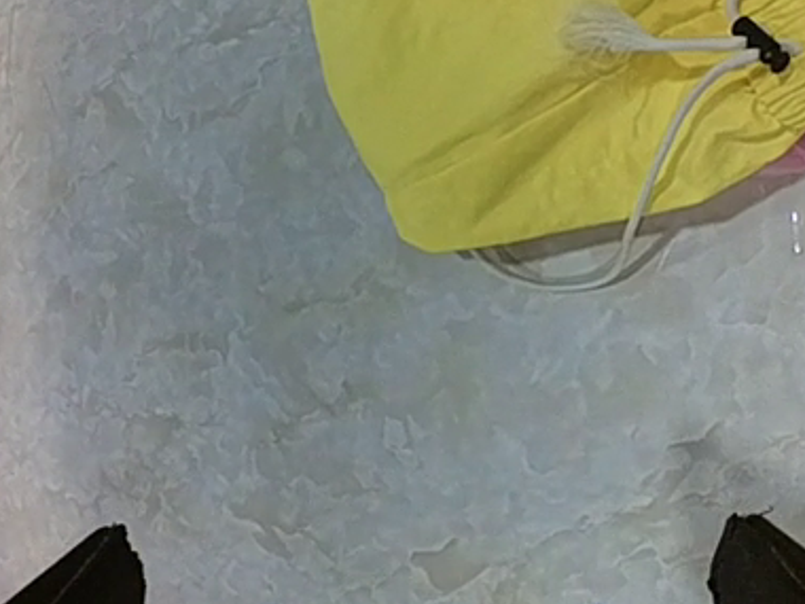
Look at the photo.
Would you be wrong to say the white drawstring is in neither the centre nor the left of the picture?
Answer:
no
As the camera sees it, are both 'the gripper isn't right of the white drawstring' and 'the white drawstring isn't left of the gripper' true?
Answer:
yes
